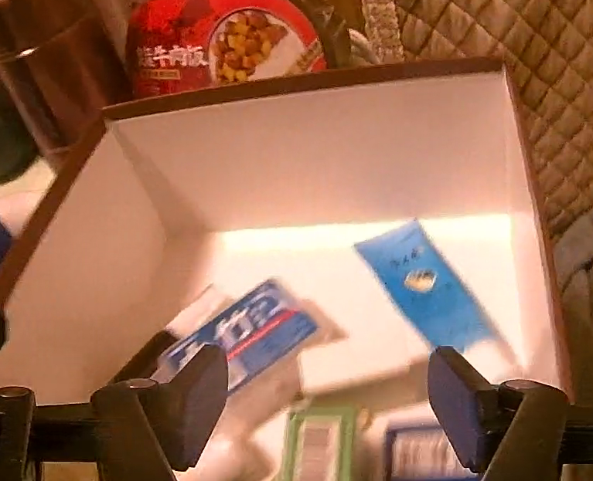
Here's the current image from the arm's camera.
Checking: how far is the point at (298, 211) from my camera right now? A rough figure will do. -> 0.38 m
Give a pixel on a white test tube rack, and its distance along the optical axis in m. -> not found
